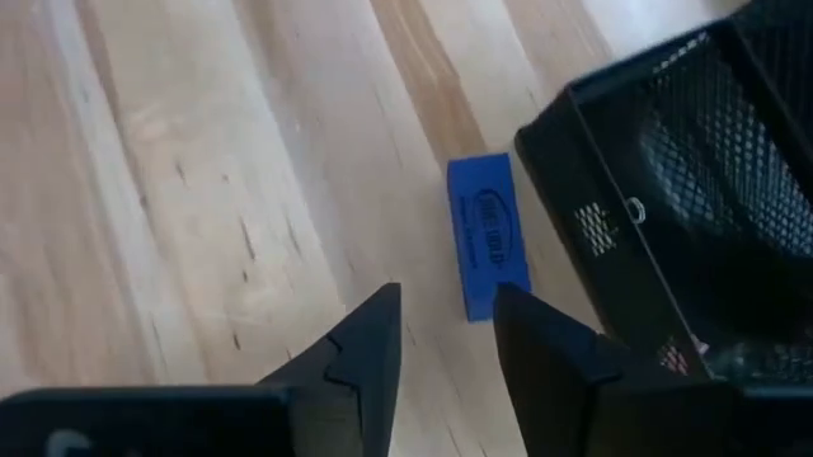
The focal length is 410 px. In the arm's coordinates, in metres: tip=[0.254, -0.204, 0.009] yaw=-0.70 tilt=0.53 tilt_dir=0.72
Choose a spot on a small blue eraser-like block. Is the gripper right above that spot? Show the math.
Small blue eraser-like block: pixel (485, 251)
Going straight down, the gripper lands at: (441, 298)
Gap right in the image ≈ 0.011 m
Gap up in the image ≈ 0.013 m
Image right, in the arm's axes = (cos(yaw), sin(yaw)) = (cos(-0.70), sin(-0.70)) = (0.765, -0.644)
Image up, in the arm's axes = (-sin(yaw), cos(yaw)) = (0.644, 0.765)
Move = gap right × image right + gap up × image up = 0.011 × (0.765, -0.644) + 0.013 × (0.644, 0.765) = (0.017, 0.003) m
New position = tip + move = (0.254, -0.204) + (0.017, 0.003) = (0.271, -0.201) m
Distance to move = √(0.017² + 0.003²) = 0.017 m
Lined up (within 0.02 m)? 0.017 < 0.02, so yes
